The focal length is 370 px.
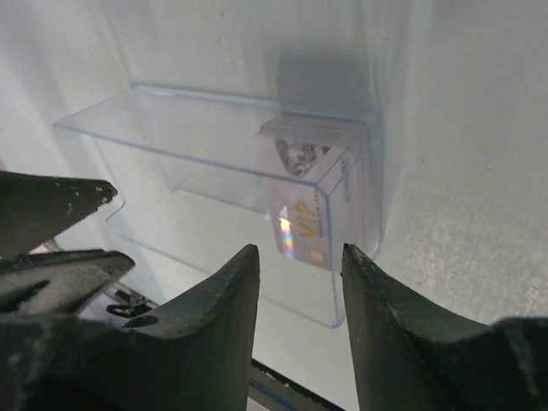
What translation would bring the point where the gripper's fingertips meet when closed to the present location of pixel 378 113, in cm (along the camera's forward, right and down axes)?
(2.7, 4.0, -6.2)

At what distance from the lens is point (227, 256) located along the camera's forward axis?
348mm

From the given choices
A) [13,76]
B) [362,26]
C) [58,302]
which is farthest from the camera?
[13,76]

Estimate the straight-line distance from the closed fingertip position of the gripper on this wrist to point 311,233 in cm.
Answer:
6.3

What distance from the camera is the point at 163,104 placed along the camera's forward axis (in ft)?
0.878

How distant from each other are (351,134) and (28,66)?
319 millimetres

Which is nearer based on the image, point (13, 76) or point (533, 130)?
point (533, 130)

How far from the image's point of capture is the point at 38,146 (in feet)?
1.467

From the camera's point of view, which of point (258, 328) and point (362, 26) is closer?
point (362, 26)

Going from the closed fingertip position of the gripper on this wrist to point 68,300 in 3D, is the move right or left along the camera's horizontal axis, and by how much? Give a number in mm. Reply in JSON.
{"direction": "left", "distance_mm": 107}

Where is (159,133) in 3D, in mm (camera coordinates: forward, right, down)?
(291, -87, -56)

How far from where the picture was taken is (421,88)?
157mm

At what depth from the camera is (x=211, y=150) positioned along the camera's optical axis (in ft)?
0.874

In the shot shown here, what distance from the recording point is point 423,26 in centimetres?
14.2

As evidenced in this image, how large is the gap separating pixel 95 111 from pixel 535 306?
13.87 inches

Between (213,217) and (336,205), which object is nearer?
(336,205)

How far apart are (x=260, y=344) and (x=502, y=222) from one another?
0.327m

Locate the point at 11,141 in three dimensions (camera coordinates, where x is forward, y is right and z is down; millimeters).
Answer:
(485, -329, -80)

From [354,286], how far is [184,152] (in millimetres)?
213

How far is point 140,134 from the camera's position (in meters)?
0.307

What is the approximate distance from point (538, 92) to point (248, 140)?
158 millimetres

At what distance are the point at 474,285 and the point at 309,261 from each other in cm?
9.8

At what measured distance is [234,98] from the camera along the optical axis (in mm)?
225

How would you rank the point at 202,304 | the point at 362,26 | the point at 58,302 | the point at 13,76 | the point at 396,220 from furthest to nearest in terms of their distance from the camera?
the point at 13,76, the point at 396,220, the point at 58,302, the point at 362,26, the point at 202,304

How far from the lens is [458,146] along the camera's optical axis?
162 millimetres

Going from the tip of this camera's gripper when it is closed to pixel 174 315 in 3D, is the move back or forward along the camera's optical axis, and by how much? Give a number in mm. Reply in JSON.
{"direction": "back", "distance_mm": 71}

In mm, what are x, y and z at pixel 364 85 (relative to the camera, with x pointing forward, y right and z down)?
(172, 43, -57)
